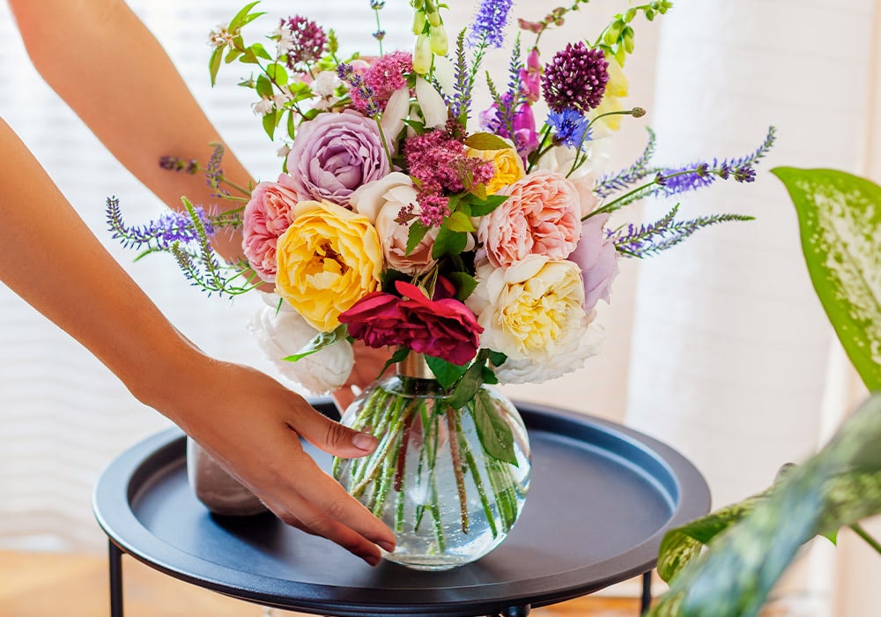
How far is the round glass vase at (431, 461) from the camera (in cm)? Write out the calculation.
Edge pixels: (418, 355), (418, 570)
Physical size ~ 18.6 cm
Apparent size = 570 - 355 = 215 px
Focal length ~ 920 px
Distance = focal length * physical size / apparent size = 920 * 18.6 / 215 = 79.6 cm
